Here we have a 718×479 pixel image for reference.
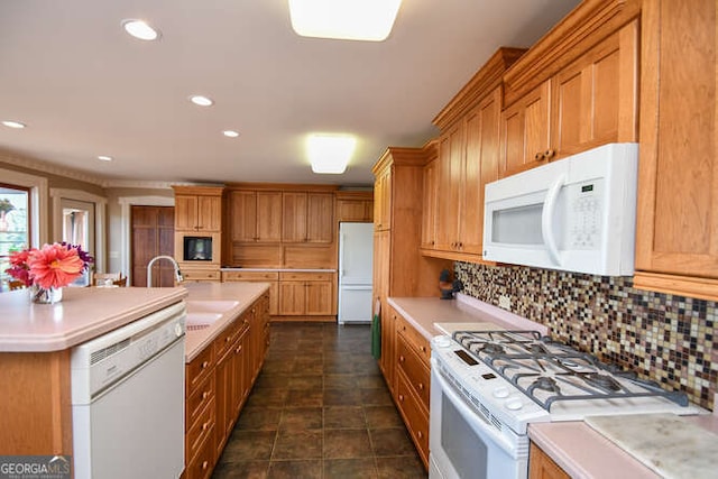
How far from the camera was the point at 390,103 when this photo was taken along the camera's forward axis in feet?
8.02

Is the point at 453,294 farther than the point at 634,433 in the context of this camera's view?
Yes

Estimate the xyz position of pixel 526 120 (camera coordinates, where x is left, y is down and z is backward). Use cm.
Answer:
(-79, -56, -158)

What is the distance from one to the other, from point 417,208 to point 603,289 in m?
1.79

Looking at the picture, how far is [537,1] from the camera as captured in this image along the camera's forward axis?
1.39 meters

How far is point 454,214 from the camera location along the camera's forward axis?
7.79ft

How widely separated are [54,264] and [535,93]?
2.01m

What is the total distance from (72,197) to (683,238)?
6988 mm

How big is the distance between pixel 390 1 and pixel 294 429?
2780 mm

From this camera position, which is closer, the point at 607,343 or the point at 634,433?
the point at 634,433

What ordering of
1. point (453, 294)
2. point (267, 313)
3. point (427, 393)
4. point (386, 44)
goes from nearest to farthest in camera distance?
point (386, 44) < point (427, 393) < point (453, 294) < point (267, 313)

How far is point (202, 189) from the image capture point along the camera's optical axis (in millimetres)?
5652

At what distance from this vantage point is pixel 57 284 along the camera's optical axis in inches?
44.6

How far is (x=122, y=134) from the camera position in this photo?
330cm

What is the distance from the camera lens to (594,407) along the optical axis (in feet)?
3.51

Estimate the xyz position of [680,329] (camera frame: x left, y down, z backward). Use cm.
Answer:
(-112, 31, -117)

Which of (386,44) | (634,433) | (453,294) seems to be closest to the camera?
(634,433)

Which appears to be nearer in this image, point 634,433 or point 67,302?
point 634,433

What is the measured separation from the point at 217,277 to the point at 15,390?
199 inches

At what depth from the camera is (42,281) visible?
1.12 m

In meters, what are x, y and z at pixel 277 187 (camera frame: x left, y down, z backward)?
(1.47, -0.93, -6.07)

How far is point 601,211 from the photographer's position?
3.34ft

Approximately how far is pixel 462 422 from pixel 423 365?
2.24 feet
